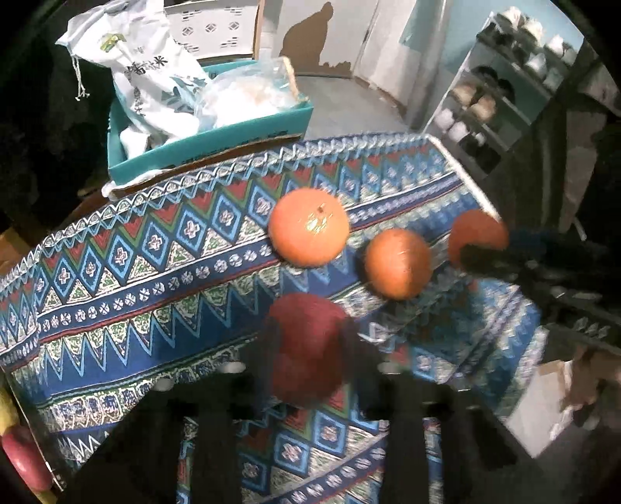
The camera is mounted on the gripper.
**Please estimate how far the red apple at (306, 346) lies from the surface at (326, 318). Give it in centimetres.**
1.9cm

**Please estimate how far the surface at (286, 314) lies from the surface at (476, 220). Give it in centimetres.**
13.3cm

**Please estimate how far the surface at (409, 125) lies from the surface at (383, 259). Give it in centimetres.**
135.0cm

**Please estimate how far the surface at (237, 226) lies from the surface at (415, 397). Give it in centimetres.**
19.1cm

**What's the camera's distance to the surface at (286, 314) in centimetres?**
12.8cm

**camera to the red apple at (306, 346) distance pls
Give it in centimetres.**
11.5cm

